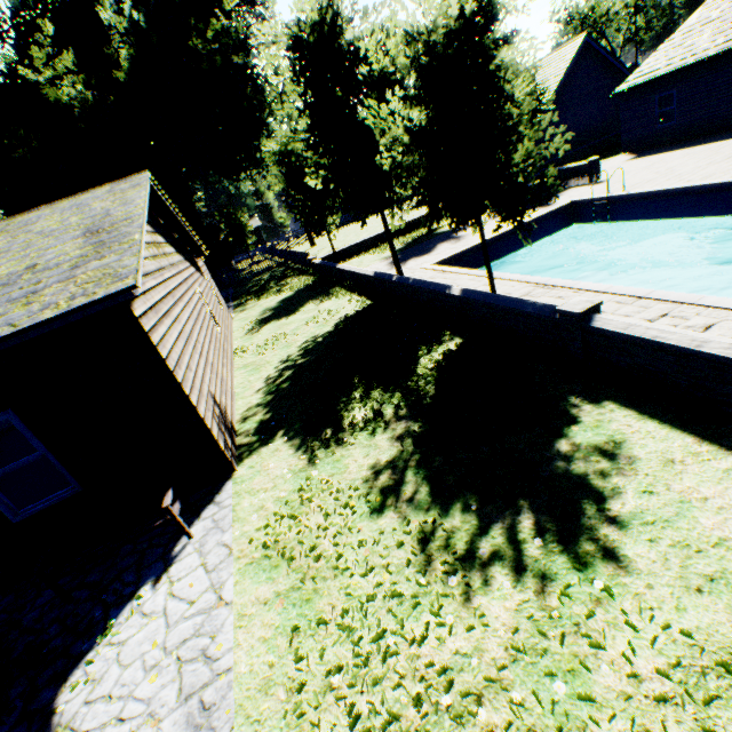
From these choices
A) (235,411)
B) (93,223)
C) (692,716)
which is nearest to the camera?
(692,716)

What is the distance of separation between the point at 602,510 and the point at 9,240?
10.3 meters

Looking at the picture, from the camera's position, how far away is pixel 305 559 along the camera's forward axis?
438 centimetres

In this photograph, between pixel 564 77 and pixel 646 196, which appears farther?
pixel 564 77

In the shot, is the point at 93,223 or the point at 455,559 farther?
the point at 93,223

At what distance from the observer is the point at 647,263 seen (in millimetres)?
13508

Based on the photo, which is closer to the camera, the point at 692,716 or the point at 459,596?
the point at 692,716

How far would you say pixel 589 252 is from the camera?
1667 cm

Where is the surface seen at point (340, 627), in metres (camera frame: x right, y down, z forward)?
(-0.24, 2.48, 3.48)

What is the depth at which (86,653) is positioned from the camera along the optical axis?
428cm

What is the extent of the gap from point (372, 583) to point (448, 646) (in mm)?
971

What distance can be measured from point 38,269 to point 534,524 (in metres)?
7.00

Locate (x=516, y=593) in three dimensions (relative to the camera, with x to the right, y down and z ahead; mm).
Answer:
(1348, 2034, 3279)

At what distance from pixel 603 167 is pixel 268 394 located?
77.7 feet

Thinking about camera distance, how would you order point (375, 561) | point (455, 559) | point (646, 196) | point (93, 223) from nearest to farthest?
point (455, 559) < point (375, 561) < point (93, 223) < point (646, 196)

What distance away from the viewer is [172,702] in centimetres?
347

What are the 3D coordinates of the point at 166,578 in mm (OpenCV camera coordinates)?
(-2667, 2835, 4891)

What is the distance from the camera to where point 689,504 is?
3.43 m

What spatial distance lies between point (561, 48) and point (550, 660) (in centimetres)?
3954

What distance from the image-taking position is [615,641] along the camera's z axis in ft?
9.05

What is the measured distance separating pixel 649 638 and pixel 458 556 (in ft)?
5.12

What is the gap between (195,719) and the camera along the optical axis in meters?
3.27

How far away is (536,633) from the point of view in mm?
2971
